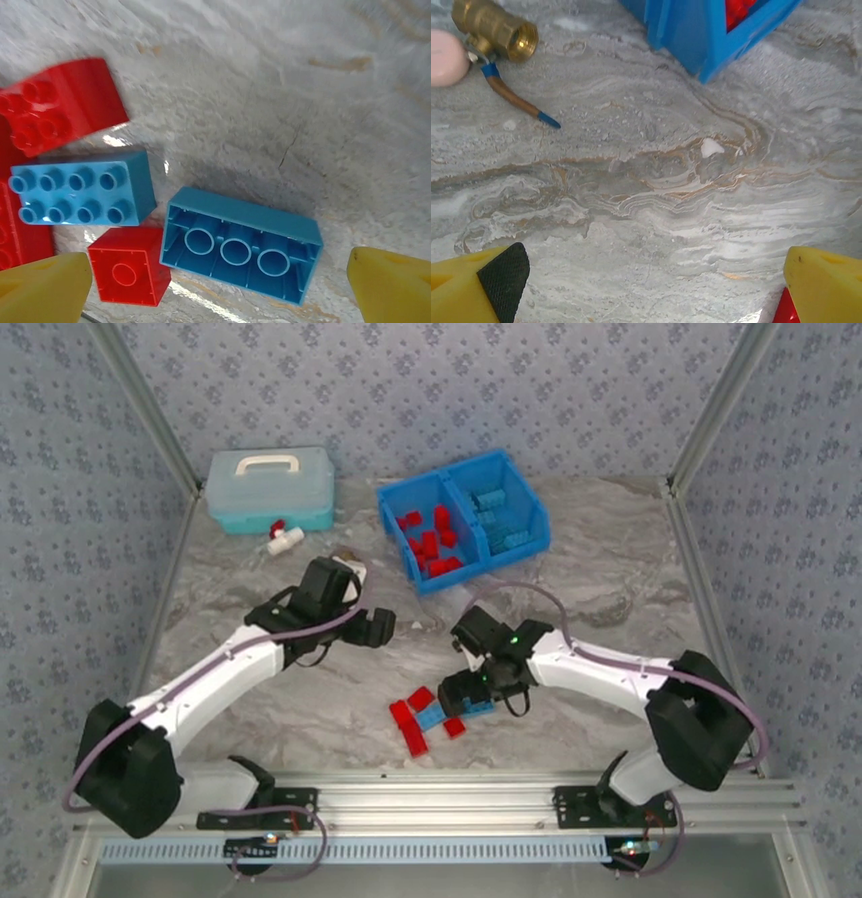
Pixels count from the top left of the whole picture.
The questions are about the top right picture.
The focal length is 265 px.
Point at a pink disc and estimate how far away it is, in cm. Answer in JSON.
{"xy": [444, 57], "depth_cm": 21.5}
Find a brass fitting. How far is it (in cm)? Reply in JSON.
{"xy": [498, 30], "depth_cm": 21.0}
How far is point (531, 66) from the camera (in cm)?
24.2
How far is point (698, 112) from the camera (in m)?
0.250
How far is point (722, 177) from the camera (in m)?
0.239
